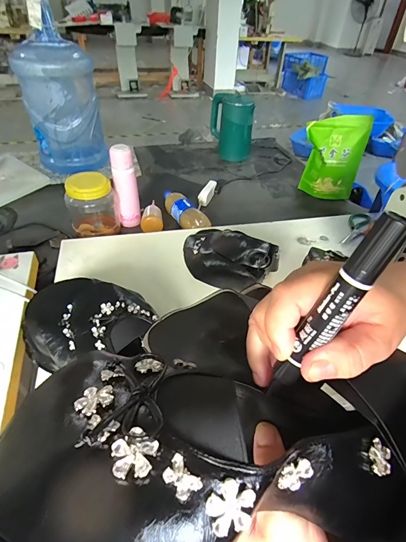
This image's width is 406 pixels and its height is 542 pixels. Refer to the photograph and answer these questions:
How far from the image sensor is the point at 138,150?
1.388m

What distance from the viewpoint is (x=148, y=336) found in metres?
0.302

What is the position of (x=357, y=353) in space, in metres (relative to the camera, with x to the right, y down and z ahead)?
(0.084, 0.045, 0.170)

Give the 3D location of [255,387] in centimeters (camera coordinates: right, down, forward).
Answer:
(3.7, 8.0, 21.7)

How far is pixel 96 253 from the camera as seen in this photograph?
30.65 inches

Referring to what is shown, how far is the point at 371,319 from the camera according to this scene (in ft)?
0.599

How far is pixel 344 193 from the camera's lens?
3.691 ft

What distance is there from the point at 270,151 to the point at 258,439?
1.387 metres

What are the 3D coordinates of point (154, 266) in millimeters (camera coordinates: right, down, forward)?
(-116, -9, 767)

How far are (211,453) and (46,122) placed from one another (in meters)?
1.162

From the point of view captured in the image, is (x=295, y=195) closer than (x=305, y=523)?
No

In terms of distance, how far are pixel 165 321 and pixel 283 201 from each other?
3.000 ft

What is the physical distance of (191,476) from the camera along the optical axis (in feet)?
0.429

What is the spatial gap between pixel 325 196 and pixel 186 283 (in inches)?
27.28

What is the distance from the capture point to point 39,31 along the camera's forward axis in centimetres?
93.5

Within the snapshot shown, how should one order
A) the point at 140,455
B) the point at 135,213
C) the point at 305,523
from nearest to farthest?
the point at 140,455
the point at 305,523
the point at 135,213

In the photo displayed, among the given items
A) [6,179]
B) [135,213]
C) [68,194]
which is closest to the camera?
[68,194]

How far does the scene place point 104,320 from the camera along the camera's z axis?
52.2cm

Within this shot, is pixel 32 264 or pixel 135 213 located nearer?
pixel 32 264

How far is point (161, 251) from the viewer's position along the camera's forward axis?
0.814 meters

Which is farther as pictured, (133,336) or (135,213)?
(135,213)

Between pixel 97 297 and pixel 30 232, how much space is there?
0.478m

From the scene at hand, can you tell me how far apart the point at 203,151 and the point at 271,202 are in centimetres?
42.8
